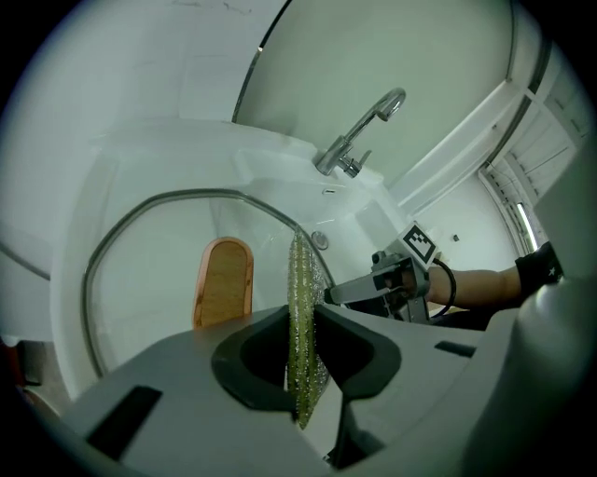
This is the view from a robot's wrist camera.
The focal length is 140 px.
[INFO] camera range gap pixel [397, 193] over pixel [195, 126] (centimeters): 110.7
[INFO] depth at pixel [296, 293] (centimeters): 9.6
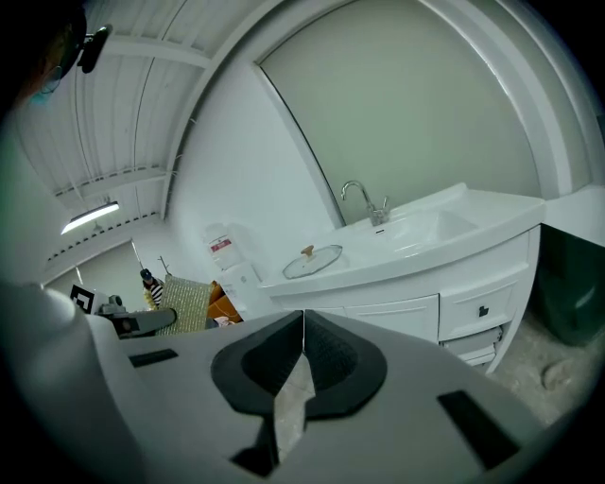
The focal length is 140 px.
[INFO] camera range gap pixel [348, 152] over pixel [359, 317] (centimeters): 37.4
[INFO] depth at pixel [295, 217] (centimeters): 98.0
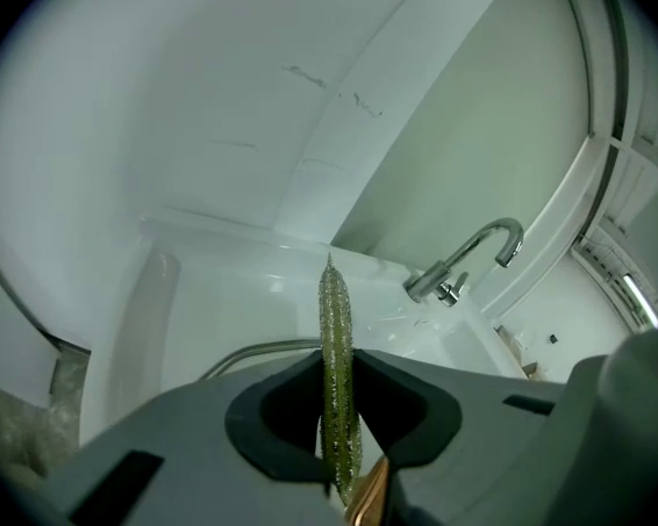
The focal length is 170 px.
[INFO] camera range gap pixel [472, 276] over pixel [298, 298] (centimeters): 79.7
[INFO] depth at pixel [300, 364] (centimeters): 7.9
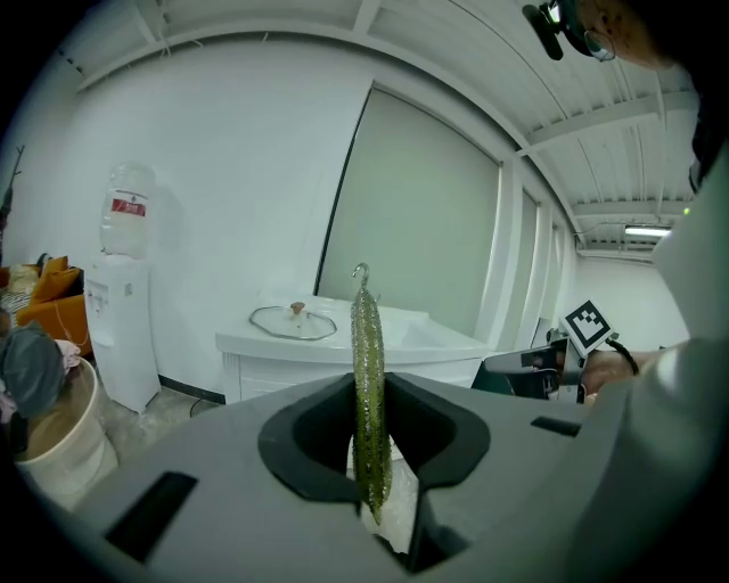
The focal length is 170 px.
[INFO] camera range gap pixel [383, 161] over pixel [330, 413] (centimeters): 96.0
[INFO] depth at pixel [425, 402] (centimeters): 6.7
